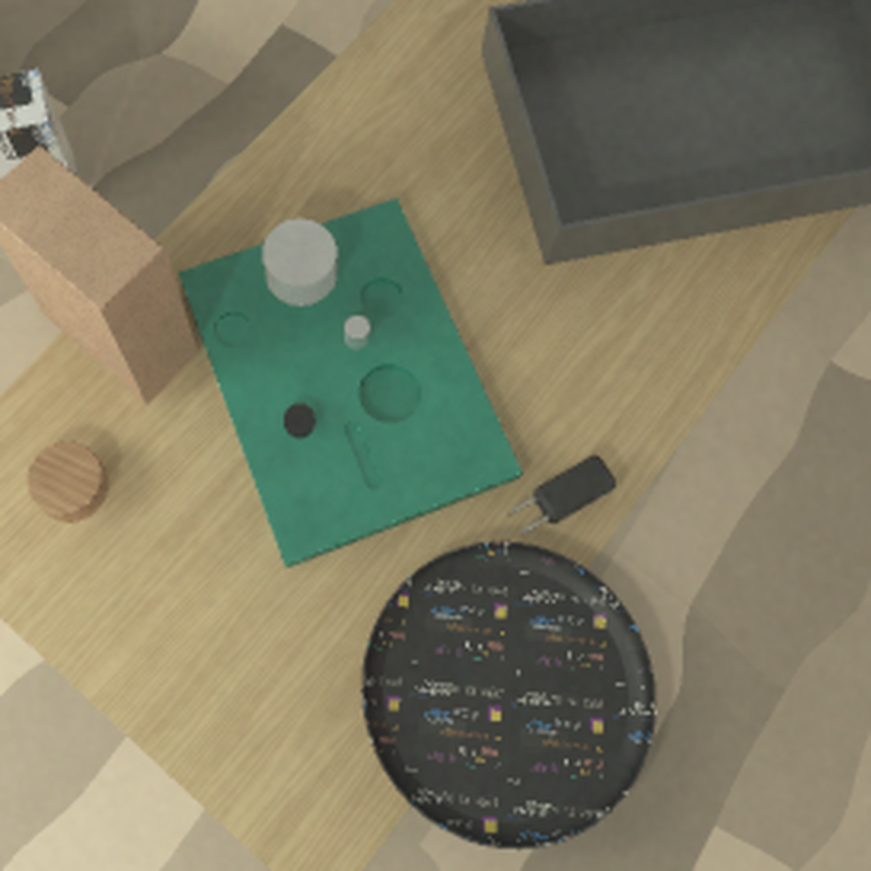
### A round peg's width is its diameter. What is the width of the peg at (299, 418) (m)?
0.02

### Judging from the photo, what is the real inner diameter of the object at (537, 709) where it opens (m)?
0.15

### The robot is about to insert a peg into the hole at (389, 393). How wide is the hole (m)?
0.04

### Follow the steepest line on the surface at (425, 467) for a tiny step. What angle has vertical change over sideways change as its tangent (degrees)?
0

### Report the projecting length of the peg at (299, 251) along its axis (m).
0.03

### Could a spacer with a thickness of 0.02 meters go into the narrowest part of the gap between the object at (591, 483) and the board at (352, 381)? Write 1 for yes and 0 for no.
0

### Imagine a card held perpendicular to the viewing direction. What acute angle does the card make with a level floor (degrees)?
18

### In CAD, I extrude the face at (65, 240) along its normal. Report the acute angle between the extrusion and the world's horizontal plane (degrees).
90

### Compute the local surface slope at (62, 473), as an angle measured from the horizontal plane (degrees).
0

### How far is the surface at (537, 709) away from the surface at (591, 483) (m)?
0.13

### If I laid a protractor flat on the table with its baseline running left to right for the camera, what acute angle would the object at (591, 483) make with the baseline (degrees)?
31

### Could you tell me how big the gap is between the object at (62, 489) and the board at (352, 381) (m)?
0.08

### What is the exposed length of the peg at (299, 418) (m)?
0.01

